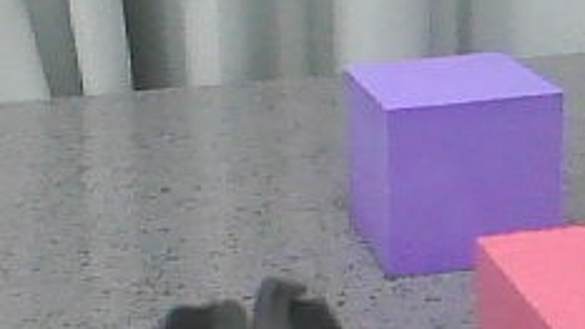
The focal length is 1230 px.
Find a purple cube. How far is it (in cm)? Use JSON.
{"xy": [455, 139], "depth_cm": 40.1}
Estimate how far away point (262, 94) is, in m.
0.65
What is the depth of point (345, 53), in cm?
68.8
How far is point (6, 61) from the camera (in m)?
0.66
